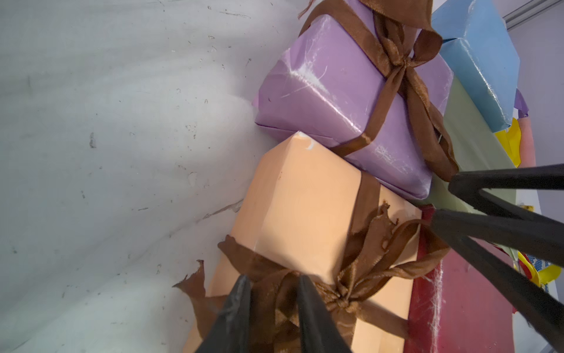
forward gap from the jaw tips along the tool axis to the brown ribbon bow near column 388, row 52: 102 mm.
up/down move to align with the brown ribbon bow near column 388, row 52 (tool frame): Up 97 mm.
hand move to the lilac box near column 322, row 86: Right 26 mm, then up 78 mm, then forward 62 mm.
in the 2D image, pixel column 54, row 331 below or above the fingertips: Below.
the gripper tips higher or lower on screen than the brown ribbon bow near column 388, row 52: Lower.
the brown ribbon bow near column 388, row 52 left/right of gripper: Right.
